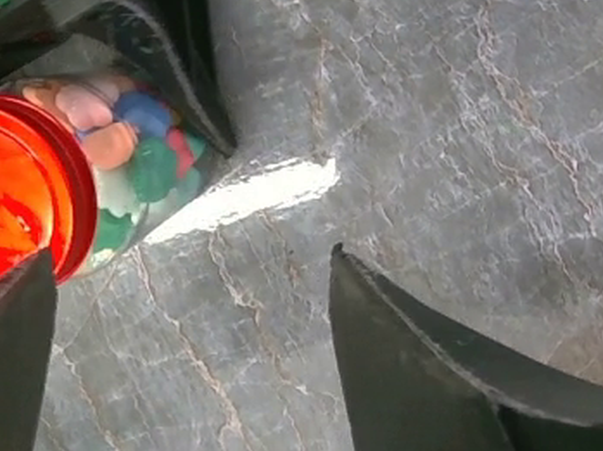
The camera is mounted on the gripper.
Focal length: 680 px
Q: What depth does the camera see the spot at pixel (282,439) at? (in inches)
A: 13.6 in
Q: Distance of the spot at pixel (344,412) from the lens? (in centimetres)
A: 33.5 cm
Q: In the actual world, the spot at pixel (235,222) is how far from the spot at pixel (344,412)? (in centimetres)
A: 10.5 cm
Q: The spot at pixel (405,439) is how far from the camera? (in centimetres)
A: 10.3 cm
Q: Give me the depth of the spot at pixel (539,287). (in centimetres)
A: 30.5 cm
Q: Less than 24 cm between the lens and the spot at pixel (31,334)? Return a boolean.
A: true
